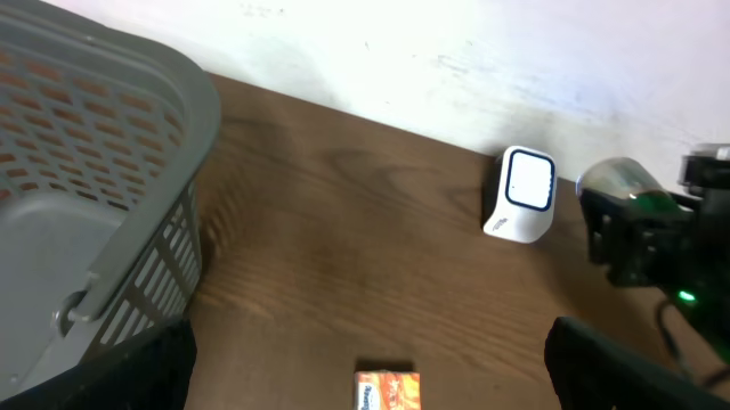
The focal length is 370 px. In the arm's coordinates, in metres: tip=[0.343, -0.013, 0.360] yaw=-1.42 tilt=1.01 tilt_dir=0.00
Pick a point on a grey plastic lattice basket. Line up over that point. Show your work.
Grey plastic lattice basket: at (110, 106)
Going straight down, the gripper lands at: (287, 403)
Gap right in the picture ≈ -0.173 m
Gap up in the picture ≈ 0.193 m
Picture right, in the arm's axes = (cos(yaw), sin(yaw)) = (cos(-1.42), sin(-1.42)) = (0.150, -0.989)
Picture up, in the arm's axes = (-sin(yaw), cos(yaw)) = (0.989, 0.150)
Move = gap right · picture right + gap up · picture up = -0.173 · (0.150, -0.989) + 0.193 · (0.989, 0.150) = (0.165, 0.200) m
Target = tip + move = (0.343, -0.013) + (0.165, 0.200) = (0.508, 0.187) m
Distance to move = √(0.165² + 0.200²) = 0.259 m
Lined up before moving (within 0.02 m)? 0.259 ≥ 0.02, so no
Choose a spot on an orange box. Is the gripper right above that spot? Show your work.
Orange box: at (389, 391)
Going straight down, the gripper lands at: (287, 403)
Gap right in the picture ≈ 0.106 m
Gap up in the picture ≈ 0.012 m
Picture right, in the arm's axes = (cos(yaw), sin(yaw)) = (cos(-1.42), sin(-1.42)) = (0.150, -0.989)
Picture up, in the arm's axes = (-sin(yaw), cos(yaw)) = (0.989, 0.150)
Move = gap right · picture right + gap up · picture up = 0.106 · (0.150, -0.989) + 0.012 · (0.989, 0.150) = (0.028, -0.103) m
Target = tip + move = (0.343, -0.013) + (0.028, -0.103) = (0.371, -0.116) m
Distance to move = √(0.028² + (-0.103)²) = 0.107 m
Lined up (within 0.02 m)? 0.107 ≥ 0.02, so no
